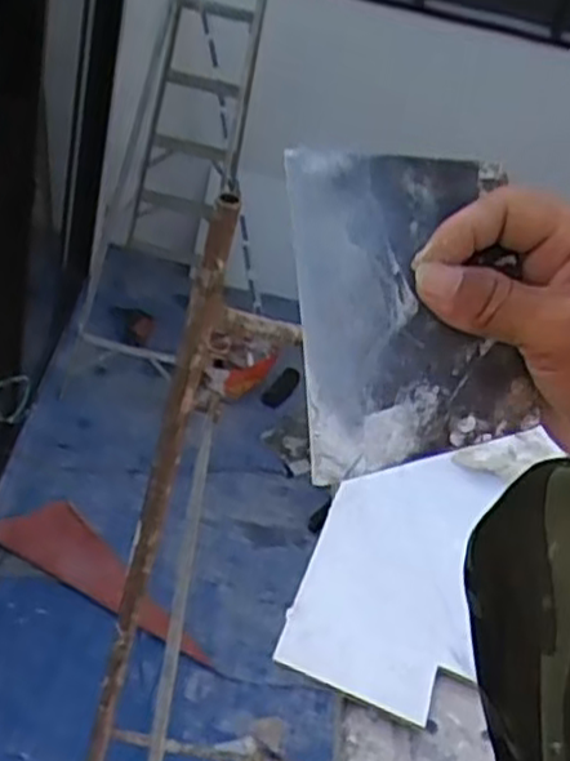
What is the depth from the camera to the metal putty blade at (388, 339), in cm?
35.8
